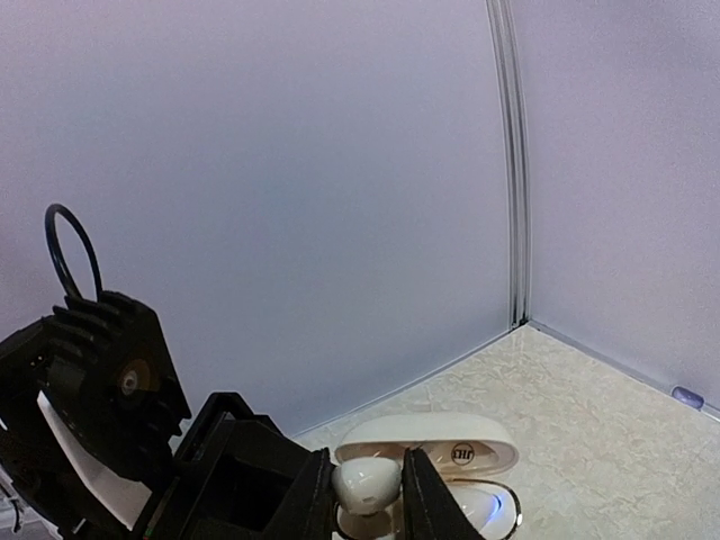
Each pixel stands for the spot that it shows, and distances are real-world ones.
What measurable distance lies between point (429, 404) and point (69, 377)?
22.04 inches

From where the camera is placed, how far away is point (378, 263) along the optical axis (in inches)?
23.00

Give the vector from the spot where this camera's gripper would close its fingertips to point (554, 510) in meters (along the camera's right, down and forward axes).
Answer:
(0.221, 0.226, 0.251)

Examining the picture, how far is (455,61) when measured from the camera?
55.6 cm

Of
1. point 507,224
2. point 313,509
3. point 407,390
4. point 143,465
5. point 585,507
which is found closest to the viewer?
point 313,509

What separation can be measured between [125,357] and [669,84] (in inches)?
24.04

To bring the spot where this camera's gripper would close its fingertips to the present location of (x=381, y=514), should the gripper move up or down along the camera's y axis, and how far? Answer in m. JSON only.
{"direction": "down", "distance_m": 0.017}

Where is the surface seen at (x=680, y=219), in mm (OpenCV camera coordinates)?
(449, -69, 410)

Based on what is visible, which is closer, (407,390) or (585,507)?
(585,507)

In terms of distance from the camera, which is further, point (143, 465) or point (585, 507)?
point (585, 507)

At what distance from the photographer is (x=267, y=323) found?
0.520m

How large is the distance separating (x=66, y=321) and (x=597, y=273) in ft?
2.261

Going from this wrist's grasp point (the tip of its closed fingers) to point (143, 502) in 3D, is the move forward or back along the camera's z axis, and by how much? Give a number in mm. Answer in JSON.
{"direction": "forward", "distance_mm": 19}

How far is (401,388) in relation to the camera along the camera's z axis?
2.034ft

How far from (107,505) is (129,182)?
394 millimetres

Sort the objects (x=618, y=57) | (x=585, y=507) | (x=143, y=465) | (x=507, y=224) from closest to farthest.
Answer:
(x=143, y=465), (x=585, y=507), (x=618, y=57), (x=507, y=224)

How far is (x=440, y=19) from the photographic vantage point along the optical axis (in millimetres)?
524

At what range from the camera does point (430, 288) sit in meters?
0.647

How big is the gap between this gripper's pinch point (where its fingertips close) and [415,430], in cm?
1.9

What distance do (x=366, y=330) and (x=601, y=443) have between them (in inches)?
15.55

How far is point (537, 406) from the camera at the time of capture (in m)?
0.509

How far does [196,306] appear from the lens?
18.36 inches

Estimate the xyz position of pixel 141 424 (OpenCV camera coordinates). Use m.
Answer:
(-0.064, 0.045, 0.093)

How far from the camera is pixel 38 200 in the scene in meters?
0.339

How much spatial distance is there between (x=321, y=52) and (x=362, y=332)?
0.420 m

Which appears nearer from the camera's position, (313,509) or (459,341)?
(313,509)

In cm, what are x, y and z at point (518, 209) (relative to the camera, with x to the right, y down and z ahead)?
(29.7, -11.2, 68.3)
